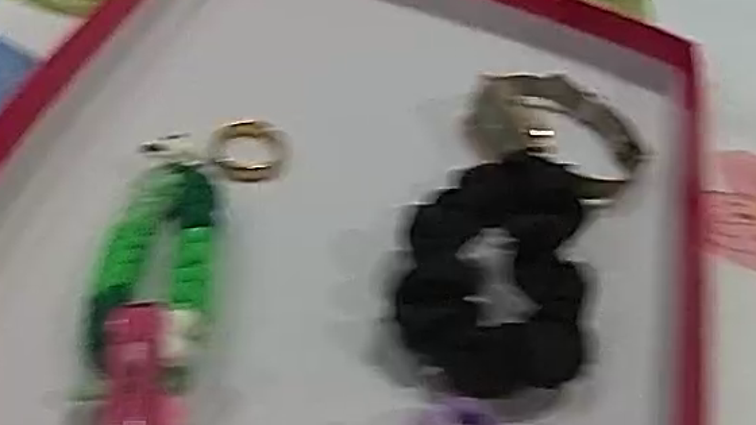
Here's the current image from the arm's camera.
### Would the black scrunchie be in the half of this photo touching the neighbouring image if the neighbour went on the left?
(a) yes
(b) no
b

### Should a rope on the black scrunchie be pulled leftwards to centre it in the frame?
(a) yes
(b) no
a

